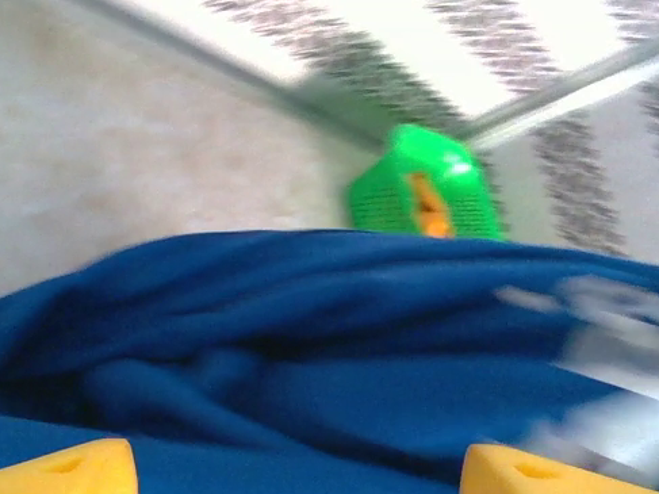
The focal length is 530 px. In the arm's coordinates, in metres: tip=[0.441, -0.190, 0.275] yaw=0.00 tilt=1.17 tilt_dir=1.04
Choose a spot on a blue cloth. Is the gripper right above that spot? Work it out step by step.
Blue cloth: pixel (317, 393)
Going straight down, the gripper lands: left of the image
Error right in the image ~ 0.073 m
Error up in the image ~ 0.036 m
Image right, in the arm's axes = (cos(yaw), sin(yaw)) = (cos(0.00), sin(0.00)) = (1.000, 0.000)
Image up, in the arm's axes = (-sin(yaw), cos(yaw)) = (0.000, 1.000)
Move = error right * image right + error up * image up = 0.073 * (1.000, 0.000) + 0.036 * (0.000, 1.000) = (0.073, 0.036) m
Goal = tip + move = (0.441, -0.190) + (0.073, 0.036) = (0.514, -0.154) m
Length of the move = sqrt(0.073**2 + 0.036**2) = 0.081 m
Lined up (within 0.02 m)? 0.081 >= 0.02, so no
